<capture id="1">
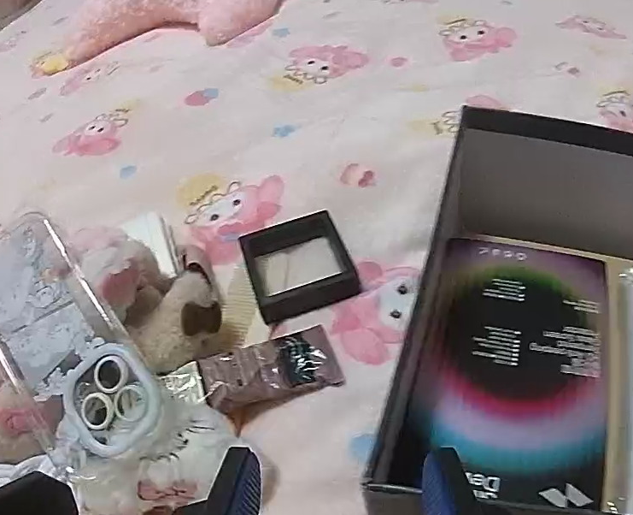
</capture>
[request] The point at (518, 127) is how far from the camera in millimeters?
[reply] 300
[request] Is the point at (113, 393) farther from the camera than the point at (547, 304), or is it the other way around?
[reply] point at (547, 304)
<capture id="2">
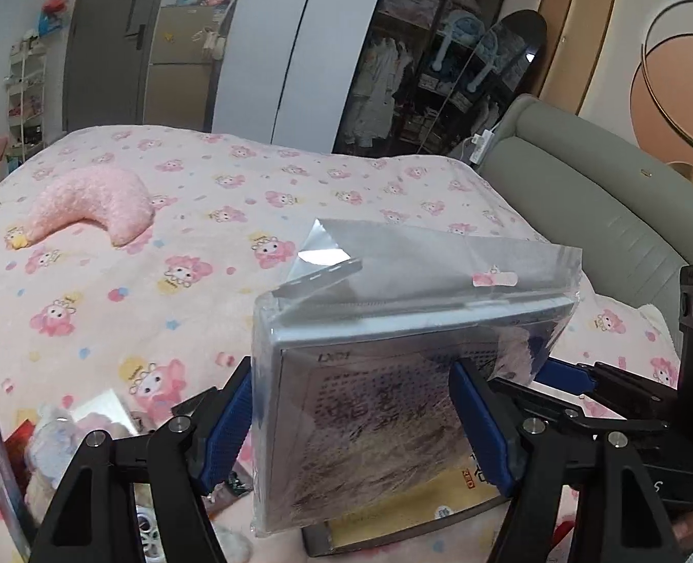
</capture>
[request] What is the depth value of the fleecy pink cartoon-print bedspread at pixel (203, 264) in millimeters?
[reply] 504
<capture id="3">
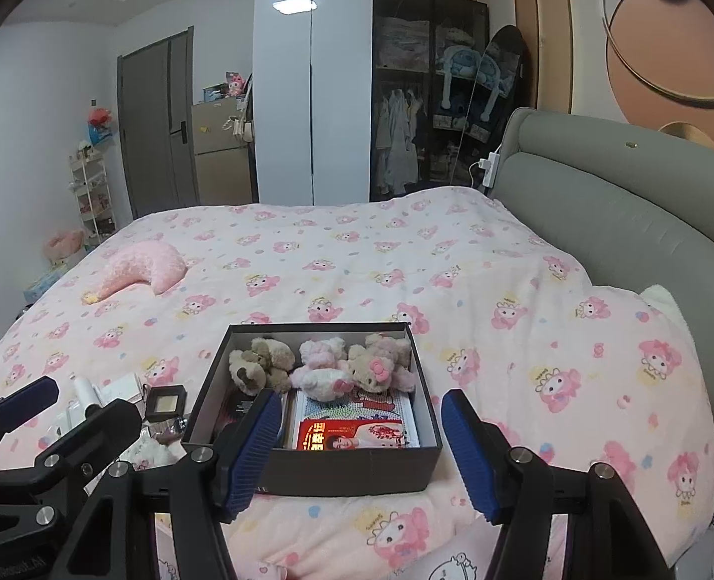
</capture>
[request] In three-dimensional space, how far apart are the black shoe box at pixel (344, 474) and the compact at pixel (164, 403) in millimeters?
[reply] 340
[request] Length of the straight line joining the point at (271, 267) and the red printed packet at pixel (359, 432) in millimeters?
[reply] 566
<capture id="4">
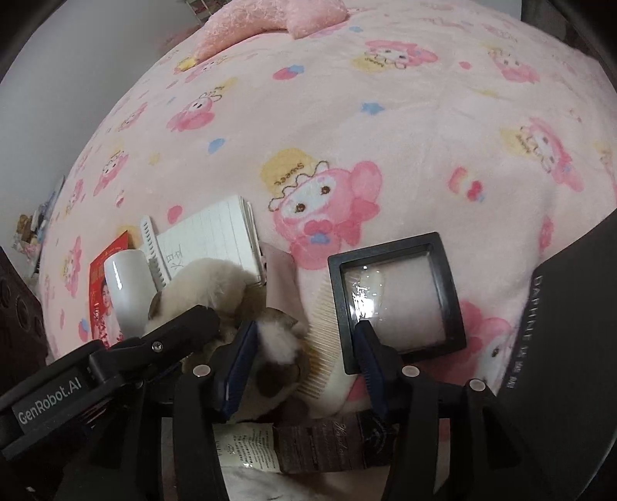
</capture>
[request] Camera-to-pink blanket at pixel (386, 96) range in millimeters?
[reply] 160
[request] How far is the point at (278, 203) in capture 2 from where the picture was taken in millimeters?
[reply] 748
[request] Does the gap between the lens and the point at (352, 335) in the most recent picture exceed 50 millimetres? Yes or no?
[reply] yes
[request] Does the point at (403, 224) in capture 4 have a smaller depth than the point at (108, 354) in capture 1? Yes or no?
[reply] yes
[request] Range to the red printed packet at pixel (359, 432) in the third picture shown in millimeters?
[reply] 372
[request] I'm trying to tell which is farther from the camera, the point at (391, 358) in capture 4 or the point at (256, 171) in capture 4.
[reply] point at (256, 171) in capture 4
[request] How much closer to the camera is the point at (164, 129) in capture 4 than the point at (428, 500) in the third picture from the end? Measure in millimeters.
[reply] 49
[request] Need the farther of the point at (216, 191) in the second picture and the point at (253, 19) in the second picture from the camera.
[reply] point at (253, 19) in the second picture
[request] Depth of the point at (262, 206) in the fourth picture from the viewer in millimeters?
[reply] 171
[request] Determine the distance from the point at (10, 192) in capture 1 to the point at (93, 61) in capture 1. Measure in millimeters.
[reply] 291
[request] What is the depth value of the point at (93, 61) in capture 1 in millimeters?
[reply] 665
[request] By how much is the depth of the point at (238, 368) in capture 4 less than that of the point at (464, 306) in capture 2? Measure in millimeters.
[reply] 32
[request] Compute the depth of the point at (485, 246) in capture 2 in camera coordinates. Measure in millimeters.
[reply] 126
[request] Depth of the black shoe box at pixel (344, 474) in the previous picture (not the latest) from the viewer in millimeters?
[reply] 300
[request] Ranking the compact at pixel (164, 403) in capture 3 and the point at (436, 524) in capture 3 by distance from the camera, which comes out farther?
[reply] compact at pixel (164, 403) in capture 3
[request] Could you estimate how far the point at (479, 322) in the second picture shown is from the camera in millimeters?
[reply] 107
